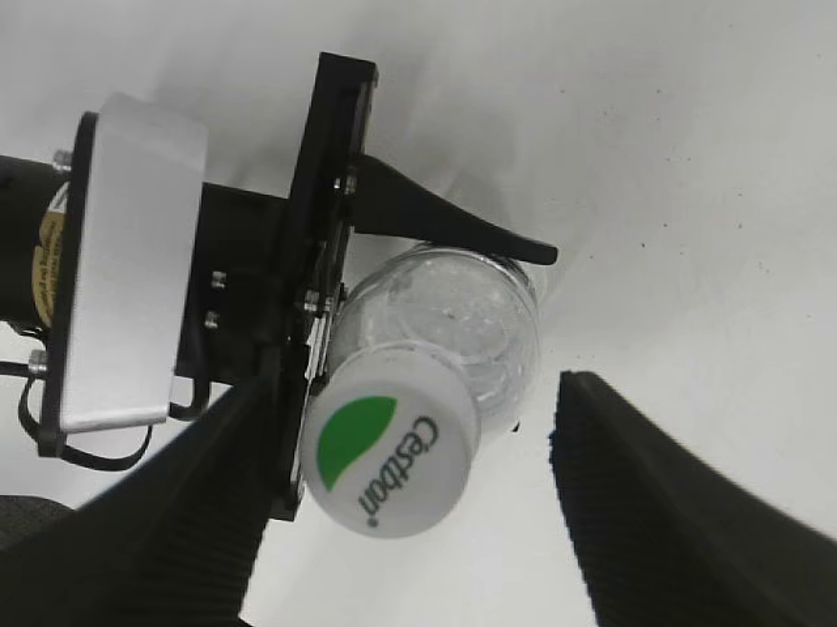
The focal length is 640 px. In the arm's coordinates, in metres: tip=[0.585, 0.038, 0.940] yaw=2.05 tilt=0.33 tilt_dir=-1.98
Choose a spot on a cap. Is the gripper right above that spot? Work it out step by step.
Cap: pixel (387, 446)
Going straight down, the gripper lands at: (415, 424)
Offset right in the image ≈ -0.003 m
Offset up in the image ≈ -0.001 m
Image right, in the arm's axes = (cos(yaw), sin(yaw)) = (cos(2.05), sin(2.05)) = (-0.461, 0.887)
Image up, in the arm's axes = (-sin(yaw), cos(yaw)) = (-0.887, -0.461)
Move = offset right × image right + offset up × image up = -0.003 × (-0.461, 0.887) + (-0.001) × (-0.887, -0.461) = (0.002, -0.002) m
New position = tip + move = (0.585, 0.038) + (0.002, -0.002) = (0.587, 0.036) m
Length of the move = √(0.002² + (-0.002)²) = 0.003 m
Lined up (within 0.02 m)? 0.003 < 0.02, so yes
